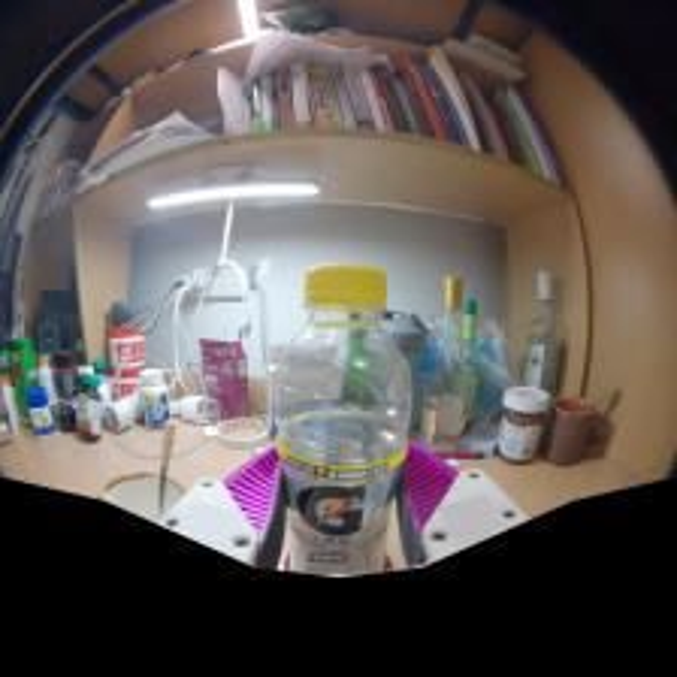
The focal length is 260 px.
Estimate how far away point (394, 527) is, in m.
0.224
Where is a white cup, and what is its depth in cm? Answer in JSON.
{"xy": [122, 415], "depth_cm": 33.9}
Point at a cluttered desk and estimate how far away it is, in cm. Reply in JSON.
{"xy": [182, 454], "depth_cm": 33.1}
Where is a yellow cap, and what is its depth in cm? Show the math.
Location: (346, 288)
Edges: (344, 264), (344, 309)
Size in pixels = 309 - 264 = 45 px
Physical size ≈ 1.6 cm
Depth = focal length * physical size / size in pixels = 260 * 1.6 / 45 = 9.2 cm
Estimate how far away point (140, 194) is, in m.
0.343
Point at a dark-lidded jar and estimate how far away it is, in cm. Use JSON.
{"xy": [527, 424], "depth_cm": 30.9}
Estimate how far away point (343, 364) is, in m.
0.090
